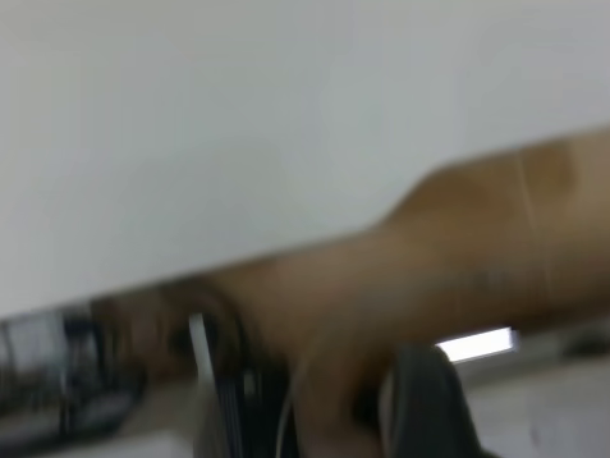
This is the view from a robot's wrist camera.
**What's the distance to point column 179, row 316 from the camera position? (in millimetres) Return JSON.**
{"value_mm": 429}

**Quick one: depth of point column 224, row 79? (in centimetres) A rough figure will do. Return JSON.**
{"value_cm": 42}

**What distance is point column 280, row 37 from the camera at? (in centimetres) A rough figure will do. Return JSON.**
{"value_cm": 42}

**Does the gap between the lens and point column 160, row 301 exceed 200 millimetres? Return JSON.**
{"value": true}

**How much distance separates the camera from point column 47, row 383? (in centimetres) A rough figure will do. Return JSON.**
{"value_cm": 43}

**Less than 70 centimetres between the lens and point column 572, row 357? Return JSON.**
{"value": true}

